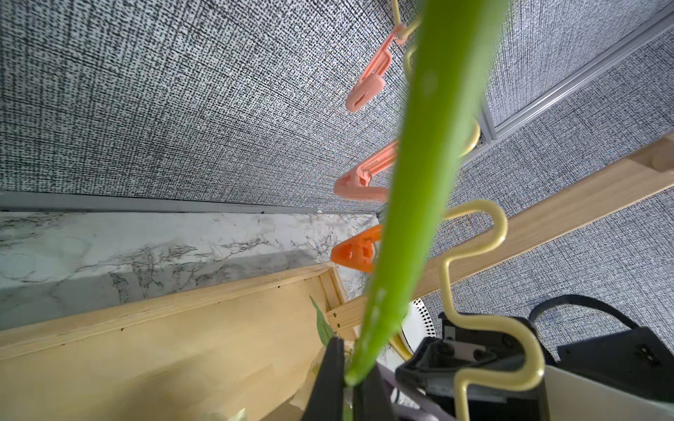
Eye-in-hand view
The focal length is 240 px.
Checking: how far is the point at (498, 167) from the point at (103, 68) in inches? Round it.
36 inches or so.
Work out how far the point at (90, 390) is from the point at (221, 109). Report lengths in inches. Round it.
My estimate is 13 inches.
Compute the depth of the point at (261, 72) in camera coordinates. Report lengths in inches. Round it.
It's roughly 12 inches from the lens.
Which one's further back, the point at (90, 390) or the point at (490, 108)?
It would be the point at (490, 108).
Checking: how far is the point at (221, 109) from my camera right now in inches? Round it.
I'd estimate 13 inches.
Along the viewing direction, how far away is the point at (213, 372) in inches? Round it.
The point at (213, 372) sits about 13 inches away.
The point at (103, 68) and the point at (498, 167): which of them is farther from the lens?
Farther: the point at (498, 167)
